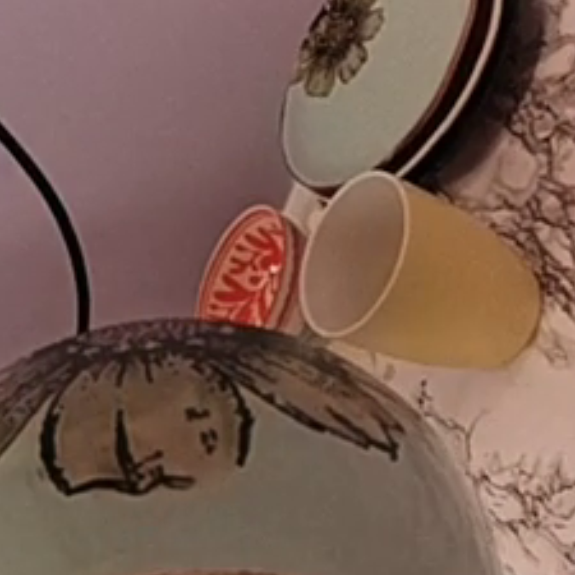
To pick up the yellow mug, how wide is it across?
73 millimeters
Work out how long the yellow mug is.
121 millimeters
